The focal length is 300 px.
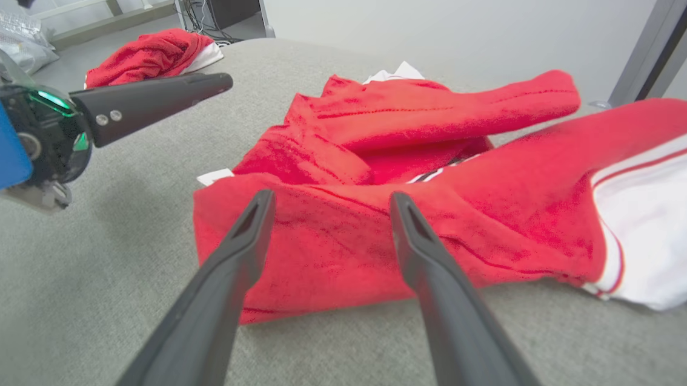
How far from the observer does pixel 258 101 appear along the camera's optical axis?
1.027 ft

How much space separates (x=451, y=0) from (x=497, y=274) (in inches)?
24.30

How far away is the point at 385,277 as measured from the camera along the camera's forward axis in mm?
125

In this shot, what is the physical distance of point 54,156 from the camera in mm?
119

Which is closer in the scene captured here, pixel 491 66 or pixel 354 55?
pixel 354 55

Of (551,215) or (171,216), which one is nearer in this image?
(551,215)

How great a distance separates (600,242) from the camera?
0.13 metres

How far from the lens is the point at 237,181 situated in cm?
14.0

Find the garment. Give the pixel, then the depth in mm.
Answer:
(354, 239), 123 mm

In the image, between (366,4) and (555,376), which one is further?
(366,4)

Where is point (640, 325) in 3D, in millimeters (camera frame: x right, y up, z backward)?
(130, -58, -128)

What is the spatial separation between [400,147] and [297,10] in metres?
0.89

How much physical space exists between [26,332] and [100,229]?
0.07 metres

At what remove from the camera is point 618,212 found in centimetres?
15.5

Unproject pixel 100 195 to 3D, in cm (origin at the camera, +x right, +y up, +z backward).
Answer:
(-19.3, -0.2, -22.7)

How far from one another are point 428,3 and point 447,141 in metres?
0.57

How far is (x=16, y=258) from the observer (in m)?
0.20

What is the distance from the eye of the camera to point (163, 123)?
11.70 inches
